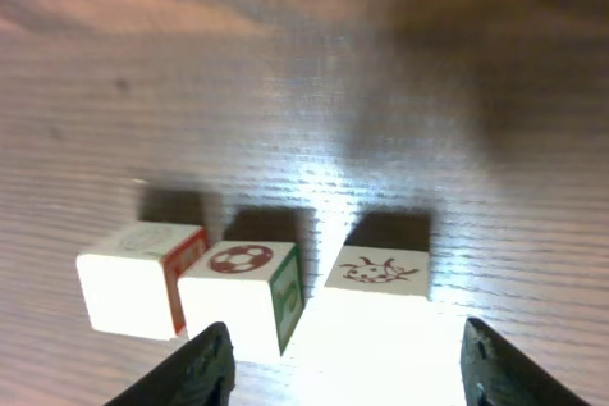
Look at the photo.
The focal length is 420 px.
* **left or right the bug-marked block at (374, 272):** right
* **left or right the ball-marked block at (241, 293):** left
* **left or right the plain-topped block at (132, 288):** left
